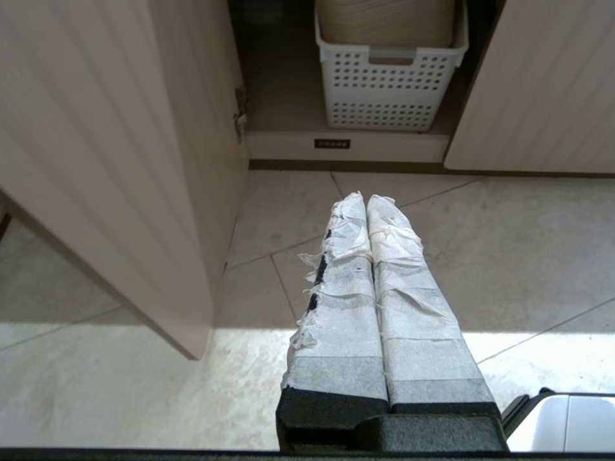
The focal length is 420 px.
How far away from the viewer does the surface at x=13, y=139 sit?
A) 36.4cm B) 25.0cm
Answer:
B
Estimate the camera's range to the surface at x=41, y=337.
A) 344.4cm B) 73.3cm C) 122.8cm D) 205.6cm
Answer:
B
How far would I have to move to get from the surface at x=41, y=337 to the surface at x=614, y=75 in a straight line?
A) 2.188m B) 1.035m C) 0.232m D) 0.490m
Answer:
B
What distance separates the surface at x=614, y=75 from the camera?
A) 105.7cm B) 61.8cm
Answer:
B
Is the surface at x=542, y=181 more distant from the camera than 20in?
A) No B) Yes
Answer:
B
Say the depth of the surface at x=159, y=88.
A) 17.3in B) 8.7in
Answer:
A
